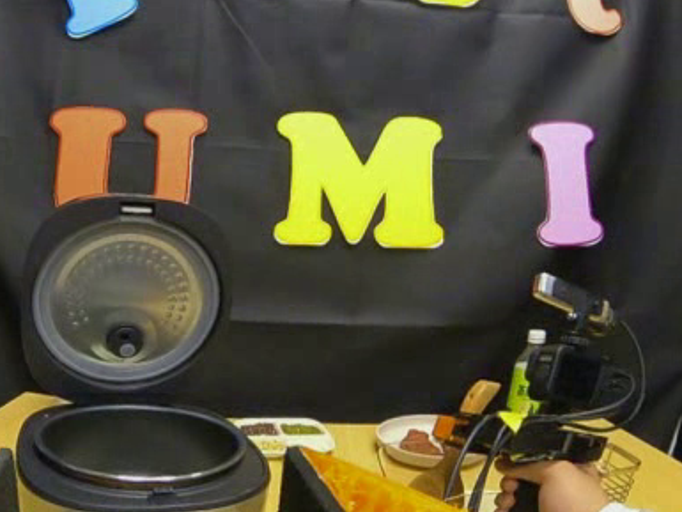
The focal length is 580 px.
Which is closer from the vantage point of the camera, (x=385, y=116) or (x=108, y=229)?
(x=108, y=229)

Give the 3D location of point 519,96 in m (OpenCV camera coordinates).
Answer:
(0.406, -0.371, 1.141)

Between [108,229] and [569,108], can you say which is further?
[569,108]

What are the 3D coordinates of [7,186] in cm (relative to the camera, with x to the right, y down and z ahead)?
(-63.9, -15.0, 94.8)

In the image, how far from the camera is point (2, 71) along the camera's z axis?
37.00 inches

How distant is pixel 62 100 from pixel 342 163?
0.579 m

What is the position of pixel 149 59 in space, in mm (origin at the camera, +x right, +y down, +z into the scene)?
(-367, -450, 1020)

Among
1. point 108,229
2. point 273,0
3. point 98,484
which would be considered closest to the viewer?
point 98,484

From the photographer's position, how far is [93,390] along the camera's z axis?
0.536m

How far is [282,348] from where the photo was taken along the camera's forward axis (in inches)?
41.96

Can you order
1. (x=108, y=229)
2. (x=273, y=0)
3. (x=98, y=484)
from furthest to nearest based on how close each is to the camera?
(x=273, y=0) > (x=108, y=229) > (x=98, y=484)

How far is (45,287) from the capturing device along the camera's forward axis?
0.507 meters

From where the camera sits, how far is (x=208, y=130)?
1.042 metres

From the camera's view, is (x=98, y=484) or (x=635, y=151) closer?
(x=98, y=484)

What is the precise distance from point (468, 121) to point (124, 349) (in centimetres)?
86.8

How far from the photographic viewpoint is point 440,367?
1.122 m

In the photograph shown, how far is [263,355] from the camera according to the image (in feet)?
3.469

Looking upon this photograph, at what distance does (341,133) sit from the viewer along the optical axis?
109.0 centimetres

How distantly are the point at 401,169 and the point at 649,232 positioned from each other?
1.851 ft

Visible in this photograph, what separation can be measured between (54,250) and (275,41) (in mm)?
767

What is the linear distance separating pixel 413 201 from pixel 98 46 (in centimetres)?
73.1

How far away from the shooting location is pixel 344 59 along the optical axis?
1089 millimetres

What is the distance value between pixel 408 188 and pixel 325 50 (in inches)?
14.00
